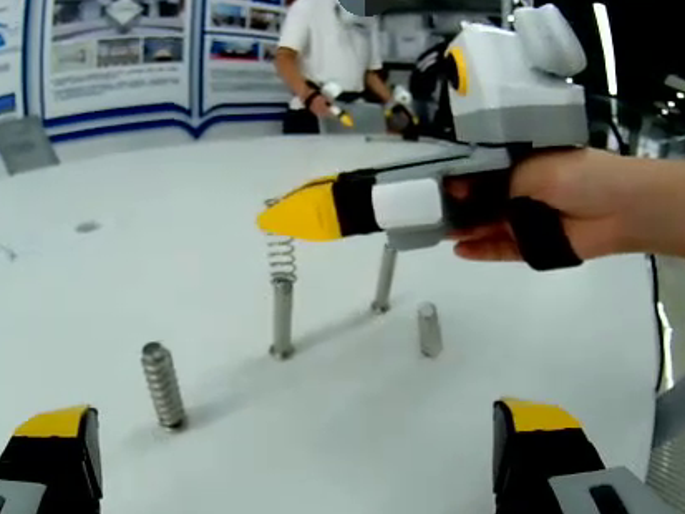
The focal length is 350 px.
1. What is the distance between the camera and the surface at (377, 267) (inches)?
14.4
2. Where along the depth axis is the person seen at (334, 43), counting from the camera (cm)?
132.5
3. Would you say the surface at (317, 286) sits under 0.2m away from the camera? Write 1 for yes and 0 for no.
0
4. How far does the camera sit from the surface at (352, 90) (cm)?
148.7
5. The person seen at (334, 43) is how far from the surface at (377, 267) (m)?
1.336
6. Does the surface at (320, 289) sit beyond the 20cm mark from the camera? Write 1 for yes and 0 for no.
1
